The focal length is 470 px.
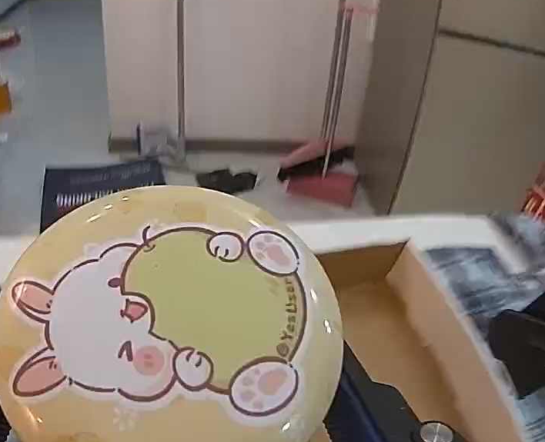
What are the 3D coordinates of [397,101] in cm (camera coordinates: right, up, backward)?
(39.8, 36.0, -140.4)

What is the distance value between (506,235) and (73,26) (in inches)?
128.51

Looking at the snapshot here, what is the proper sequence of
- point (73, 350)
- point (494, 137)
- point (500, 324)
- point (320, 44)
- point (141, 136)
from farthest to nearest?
1. point (141, 136)
2. point (320, 44)
3. point (494, 137)
4. point (500, 324)
5. point (73, 350)

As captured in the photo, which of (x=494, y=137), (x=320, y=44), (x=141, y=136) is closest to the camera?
(x=494, y=137)

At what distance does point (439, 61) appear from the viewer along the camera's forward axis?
1149mm

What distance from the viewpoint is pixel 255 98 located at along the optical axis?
65.21 inches

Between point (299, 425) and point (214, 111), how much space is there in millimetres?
1666

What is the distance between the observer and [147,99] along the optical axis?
5.285 feet

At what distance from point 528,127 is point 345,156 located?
0.694 meters

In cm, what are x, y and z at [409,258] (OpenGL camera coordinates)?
(9.9, -2.6, -32.8)

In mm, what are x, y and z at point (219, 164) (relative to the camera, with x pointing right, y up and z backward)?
(-191, 206, -1723)

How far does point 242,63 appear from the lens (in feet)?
5.134

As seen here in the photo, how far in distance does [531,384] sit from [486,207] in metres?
1.482

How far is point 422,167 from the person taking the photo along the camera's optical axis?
136.2cm

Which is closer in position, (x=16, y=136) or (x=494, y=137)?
(x=494, y=137)

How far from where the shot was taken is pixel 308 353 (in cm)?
7.8

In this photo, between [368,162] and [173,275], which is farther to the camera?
[368,162]

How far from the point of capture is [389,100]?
1.466 m

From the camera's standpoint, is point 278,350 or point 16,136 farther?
point 16,136

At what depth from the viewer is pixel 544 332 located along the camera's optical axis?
5.62 inches

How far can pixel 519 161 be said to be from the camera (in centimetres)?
138.4

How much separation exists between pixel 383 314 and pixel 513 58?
44.75 inches

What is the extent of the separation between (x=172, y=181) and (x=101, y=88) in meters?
0.897
